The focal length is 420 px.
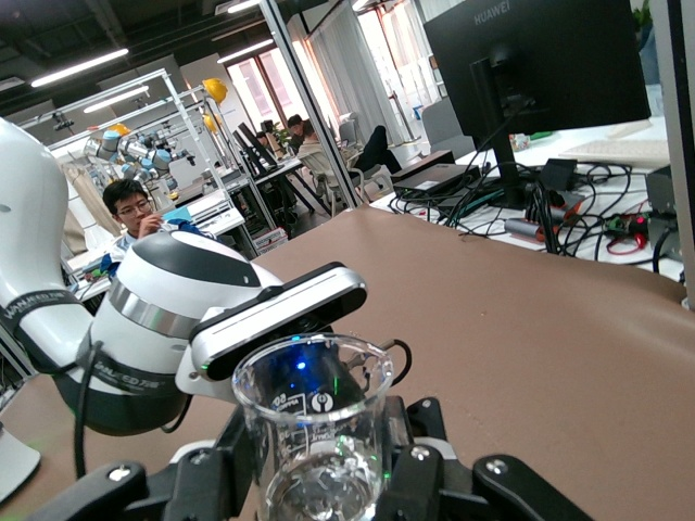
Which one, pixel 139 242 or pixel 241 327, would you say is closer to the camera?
pixel 241 327

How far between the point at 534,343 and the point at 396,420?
1.483 ft

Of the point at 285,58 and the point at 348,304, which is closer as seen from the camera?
the point at 348,304

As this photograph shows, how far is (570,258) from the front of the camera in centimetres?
66.1

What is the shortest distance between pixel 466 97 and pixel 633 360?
32.49 inches

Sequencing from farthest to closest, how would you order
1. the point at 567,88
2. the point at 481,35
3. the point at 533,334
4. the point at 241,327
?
1. the point at 481,35
2. the point at 567,88
3. the point at 533,334
4. the point at 241,327

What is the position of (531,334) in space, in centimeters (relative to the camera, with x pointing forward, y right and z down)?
(54.7, 23.7, 9.5)

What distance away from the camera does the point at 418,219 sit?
1.118m

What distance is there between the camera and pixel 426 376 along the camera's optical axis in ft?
1.832

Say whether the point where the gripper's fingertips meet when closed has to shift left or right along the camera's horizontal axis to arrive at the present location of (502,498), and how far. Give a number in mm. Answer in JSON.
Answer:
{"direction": "right", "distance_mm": 46}

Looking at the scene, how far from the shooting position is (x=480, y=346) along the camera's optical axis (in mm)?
566

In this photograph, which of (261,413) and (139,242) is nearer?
(261,413)

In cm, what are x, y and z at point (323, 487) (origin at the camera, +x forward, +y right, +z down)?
(12.2, -0.8, 6.6)

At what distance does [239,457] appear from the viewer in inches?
4.91

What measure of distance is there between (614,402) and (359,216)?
1034mm

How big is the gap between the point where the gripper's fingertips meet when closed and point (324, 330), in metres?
0.154

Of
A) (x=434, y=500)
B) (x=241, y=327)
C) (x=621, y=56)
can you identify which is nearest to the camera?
(x=434, y=500)

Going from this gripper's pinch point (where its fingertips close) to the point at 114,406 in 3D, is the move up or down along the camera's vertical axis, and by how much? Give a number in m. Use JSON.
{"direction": "down", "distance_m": 0.054}

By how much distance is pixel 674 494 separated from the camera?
0.322 meters

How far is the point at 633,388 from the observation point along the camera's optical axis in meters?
0.417

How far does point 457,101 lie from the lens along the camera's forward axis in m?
1.122

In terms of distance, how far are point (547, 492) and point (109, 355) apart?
1.065ft

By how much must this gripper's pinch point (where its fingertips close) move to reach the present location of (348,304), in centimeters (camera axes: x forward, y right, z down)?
(13.2, 0.9, -3.0)

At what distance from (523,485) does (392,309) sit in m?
0.655

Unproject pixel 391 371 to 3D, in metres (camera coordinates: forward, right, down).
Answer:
(0.138, 0.014, 0.036)

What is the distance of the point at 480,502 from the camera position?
102mm

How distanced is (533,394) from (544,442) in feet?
0.213
